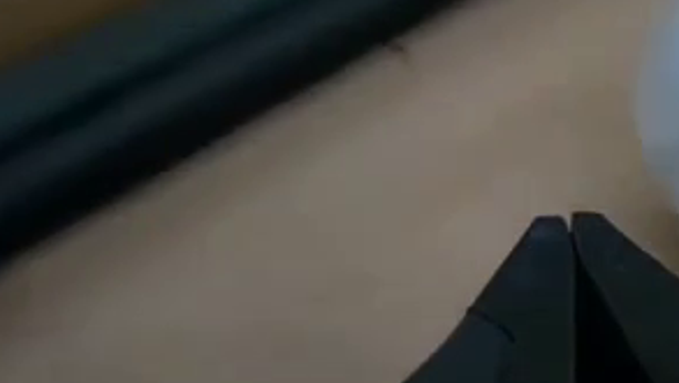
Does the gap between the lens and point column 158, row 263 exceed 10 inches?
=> no
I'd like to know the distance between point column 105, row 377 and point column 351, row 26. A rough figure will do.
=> About 3 inches.
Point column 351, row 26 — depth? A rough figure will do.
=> Close to 6 inches.
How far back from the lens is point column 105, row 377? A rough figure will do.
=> It's about 6 inches away.
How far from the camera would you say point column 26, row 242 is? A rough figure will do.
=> I'd estimate 6 inches.
